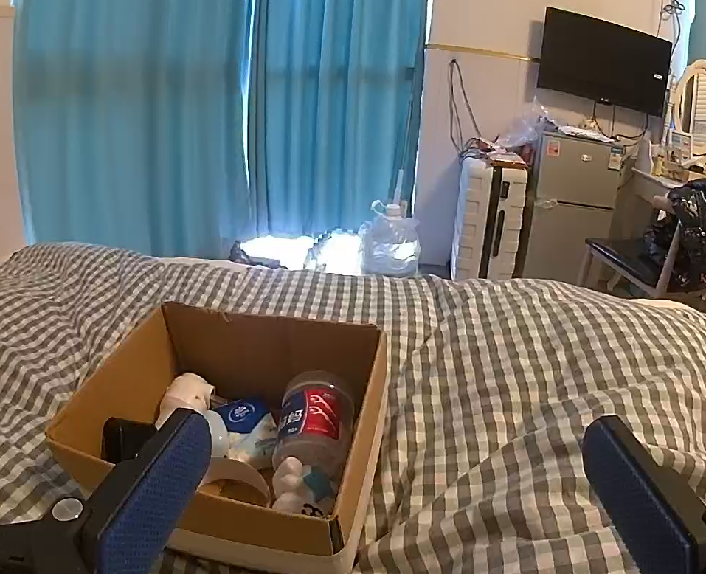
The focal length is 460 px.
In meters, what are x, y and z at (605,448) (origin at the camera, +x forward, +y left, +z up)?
(0.090, -0.058, -0.038)

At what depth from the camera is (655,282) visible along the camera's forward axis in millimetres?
1307

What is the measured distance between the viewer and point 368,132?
2294 millimetres

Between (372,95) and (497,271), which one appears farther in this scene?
(372,95)

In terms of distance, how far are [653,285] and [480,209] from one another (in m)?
0.81

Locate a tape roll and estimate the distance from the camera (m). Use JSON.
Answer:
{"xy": [241, 479], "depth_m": 0.353}

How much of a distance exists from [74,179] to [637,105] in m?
2.45

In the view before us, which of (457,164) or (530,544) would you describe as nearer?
(530,544)

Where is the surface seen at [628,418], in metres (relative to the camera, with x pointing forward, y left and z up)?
(0.283, -0.203, -0.100)

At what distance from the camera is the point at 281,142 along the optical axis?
2.35m

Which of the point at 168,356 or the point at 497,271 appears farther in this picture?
the point at 497,271

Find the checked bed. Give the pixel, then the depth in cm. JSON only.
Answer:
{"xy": [510, 401], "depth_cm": 37.7}

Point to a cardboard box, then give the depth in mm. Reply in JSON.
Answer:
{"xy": [355, 453], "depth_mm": 263}

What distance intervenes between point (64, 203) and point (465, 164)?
1637 millimetres

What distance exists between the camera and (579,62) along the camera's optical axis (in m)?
1.83

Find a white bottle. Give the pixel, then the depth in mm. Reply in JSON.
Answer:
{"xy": [186, 390], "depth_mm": 394}

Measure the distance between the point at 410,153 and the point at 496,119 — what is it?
48.4 cm

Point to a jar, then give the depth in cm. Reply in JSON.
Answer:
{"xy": [315, 427], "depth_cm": 33.0}

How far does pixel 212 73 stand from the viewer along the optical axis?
181.7 cm

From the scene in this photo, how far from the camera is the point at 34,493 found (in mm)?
268

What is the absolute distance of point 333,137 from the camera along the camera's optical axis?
2324 millimetres

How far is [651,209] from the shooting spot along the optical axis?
1833mm
